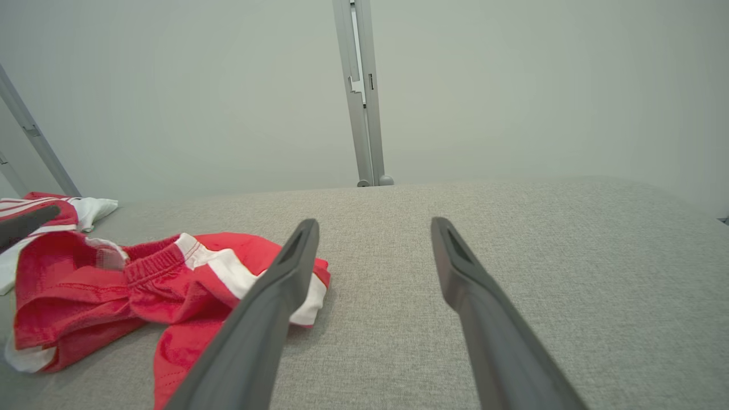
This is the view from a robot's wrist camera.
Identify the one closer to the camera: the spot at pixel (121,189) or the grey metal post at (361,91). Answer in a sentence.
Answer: I'd say the grey metal post at (361,91).
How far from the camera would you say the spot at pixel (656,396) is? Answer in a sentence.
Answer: Its depth is about 15.6 cm.
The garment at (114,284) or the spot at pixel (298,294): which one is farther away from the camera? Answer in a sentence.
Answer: The garment at (114,284) is deeper.
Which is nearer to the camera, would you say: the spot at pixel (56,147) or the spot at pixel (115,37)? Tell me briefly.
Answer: The spot at pixel (115,37), by the look of it.
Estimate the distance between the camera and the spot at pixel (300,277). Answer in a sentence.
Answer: It's about 8.7 cm away.
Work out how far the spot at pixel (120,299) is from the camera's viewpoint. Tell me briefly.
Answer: About 22.3 cm from the camera.
